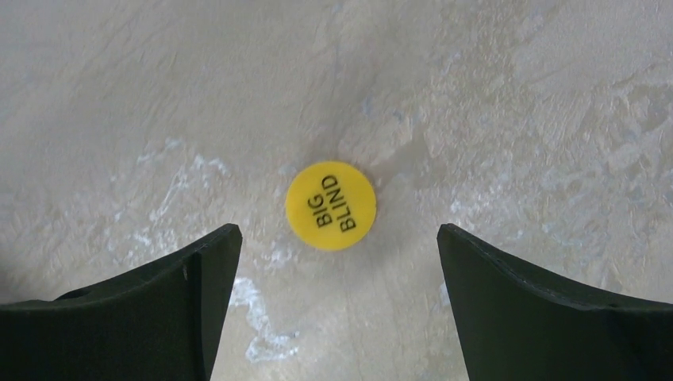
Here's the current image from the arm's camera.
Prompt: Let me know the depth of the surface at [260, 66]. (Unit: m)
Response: around 0.183 m

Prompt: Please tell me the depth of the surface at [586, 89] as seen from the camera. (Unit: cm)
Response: around 18.4 cm

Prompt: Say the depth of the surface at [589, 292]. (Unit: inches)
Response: around 3.0 in

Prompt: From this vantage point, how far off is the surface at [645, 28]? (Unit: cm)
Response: around 17.8 cm

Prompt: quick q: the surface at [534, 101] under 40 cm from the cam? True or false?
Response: true

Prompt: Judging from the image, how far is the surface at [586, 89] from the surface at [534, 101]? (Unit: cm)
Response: around 2.8 cm

